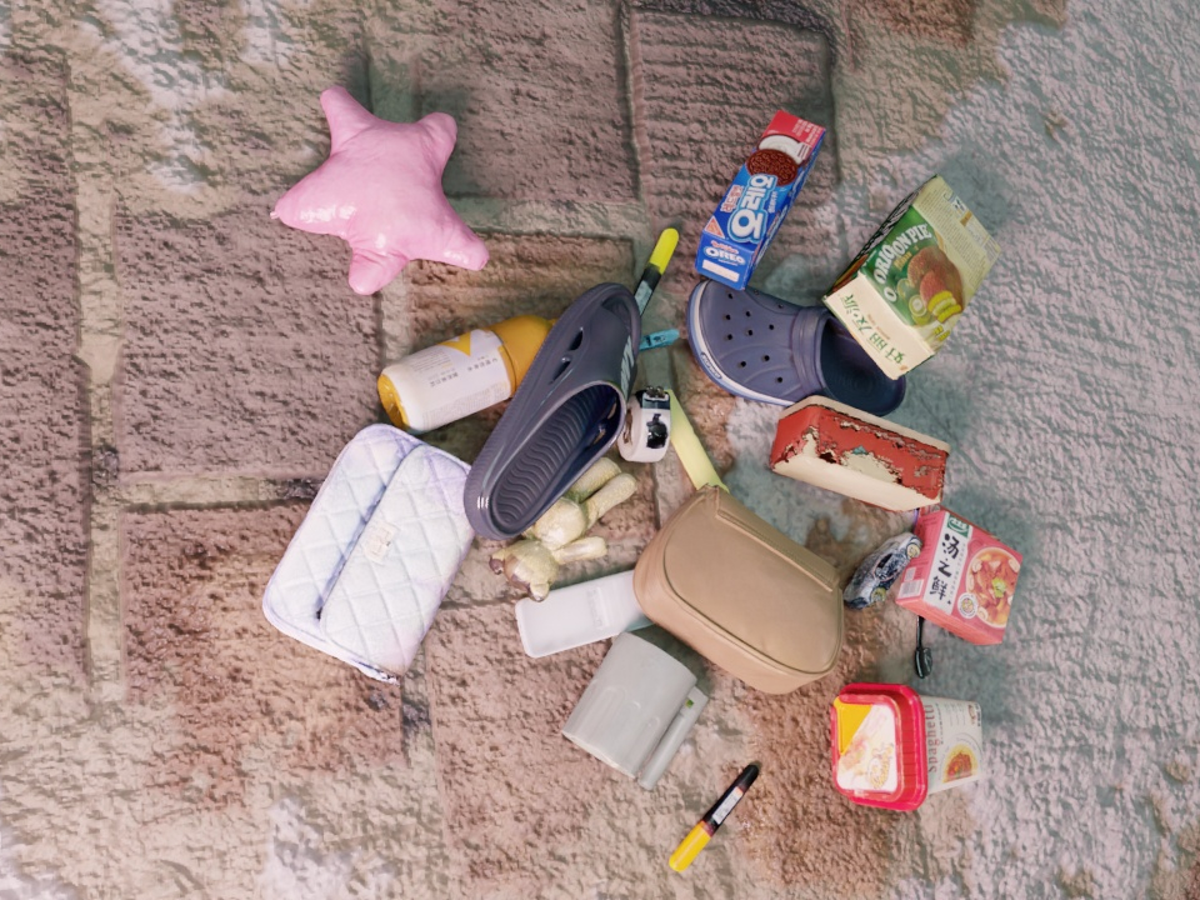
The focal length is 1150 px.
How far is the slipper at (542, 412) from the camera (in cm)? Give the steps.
Edge pixels: (631, 292), (488, 539)
True size across the line of sight ≈ 25.3 cm
Size in pixels = √((631 − 488)² + (539 − 292)²) = 285 px
Distance = focal length × true size / size in pixels = 1150 × 25.3 / 285 = 102.1 cm
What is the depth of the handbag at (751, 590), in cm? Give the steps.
Edge pixels: (654, 534), (836, 661)
True size across the line of sight ≈ 20.9 cm
Size in pixels = √((836 − 654)² + (661 − 534)²) = 222 px
Distance = focal length × true size / size in pixels = 1150 × 20.9 / 222 = 108.3 cm
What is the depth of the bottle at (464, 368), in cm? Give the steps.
Edge pixels: (378, 395), (551, 325)
True size across the line of sight ≈ 16.8 cm
Size in pixels = √((551 − 378)² + (395 − 325)²) = 187 px
Distance = focal length × true size / size in pixels = 1150 × 16.8 / 187 = 103.3 cm
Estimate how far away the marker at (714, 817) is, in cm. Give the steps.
Edge pixels: (757, 763), (672, 870)
True size across the line of sight ≈ 12.8 cm
Size in pixels = √((757 − 672)² + (870 − 763)²) = 137 px
Distance = focal length × true size / size in pixels = 1150 × 12.8 / 137 = 107.4 cm
